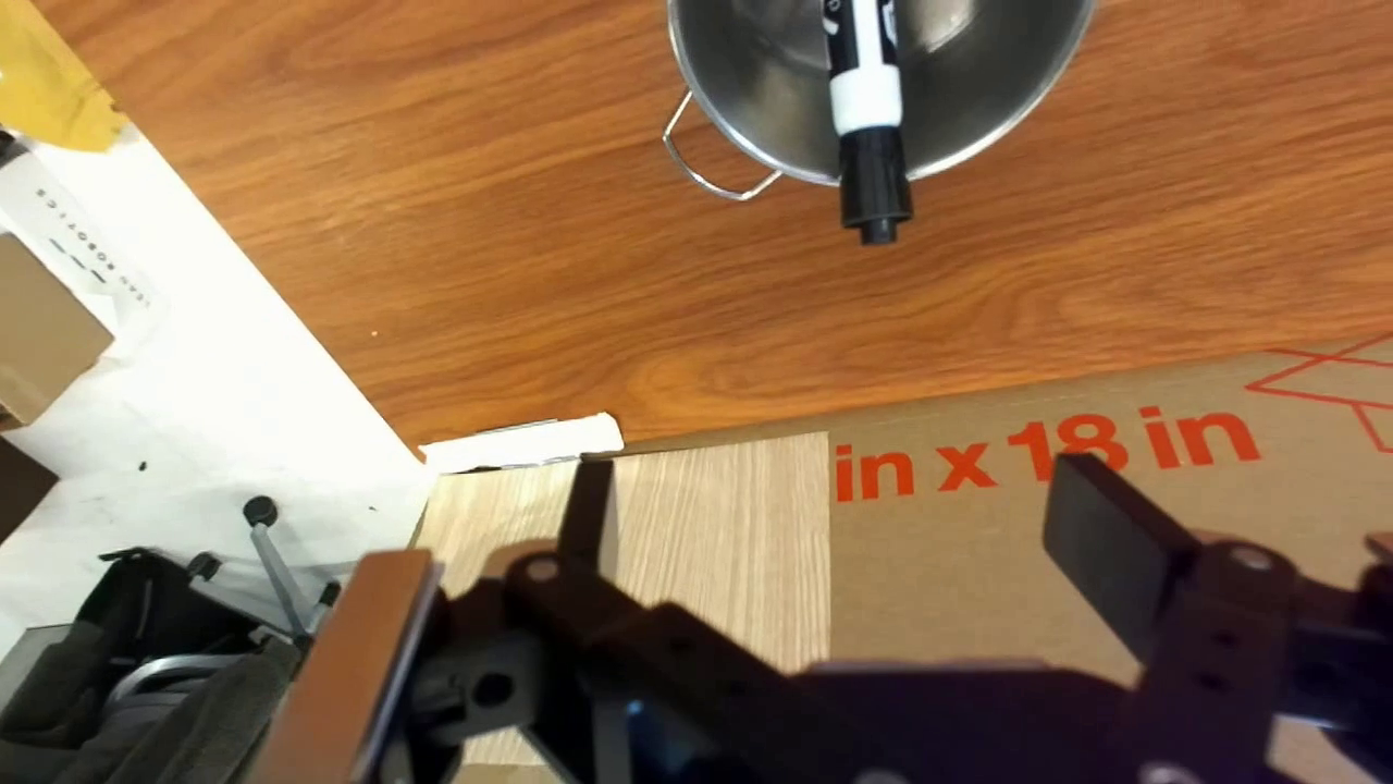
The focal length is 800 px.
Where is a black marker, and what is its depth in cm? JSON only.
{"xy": [863, 208], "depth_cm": 18.4}
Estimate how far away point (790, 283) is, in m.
0.314
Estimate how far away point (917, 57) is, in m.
0.236
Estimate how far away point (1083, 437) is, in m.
0.315
